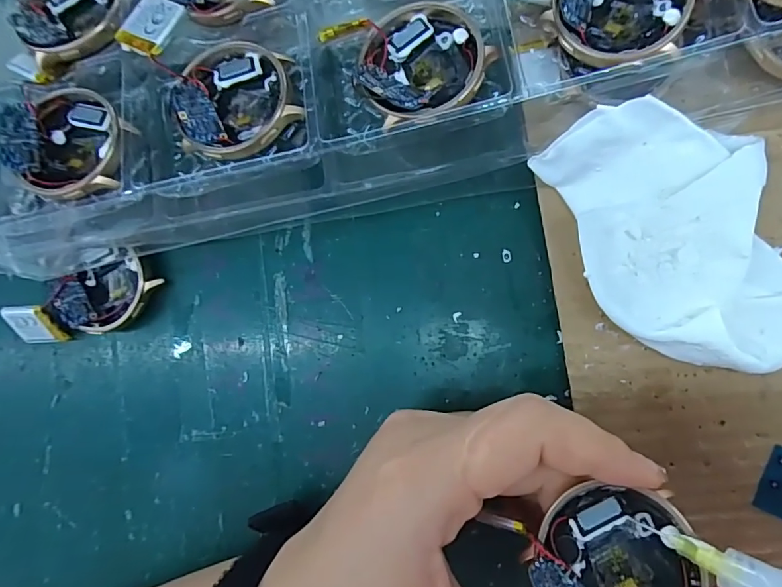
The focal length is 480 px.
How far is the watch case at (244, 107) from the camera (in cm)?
17.8
